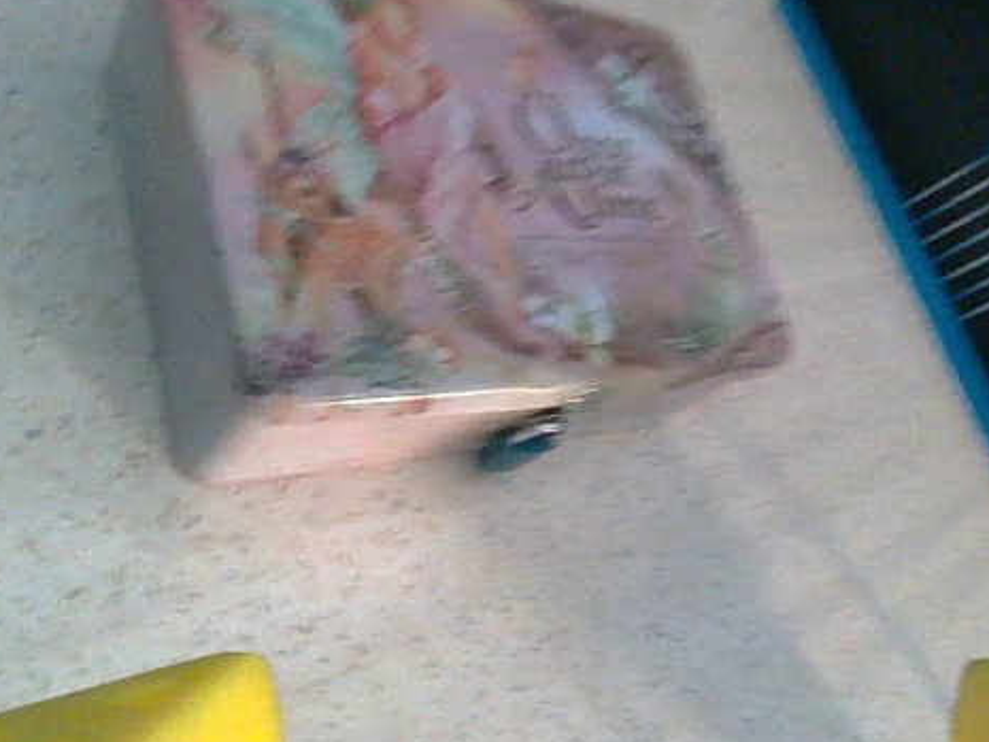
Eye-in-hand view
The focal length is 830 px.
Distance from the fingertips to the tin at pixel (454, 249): 8.0 inches.
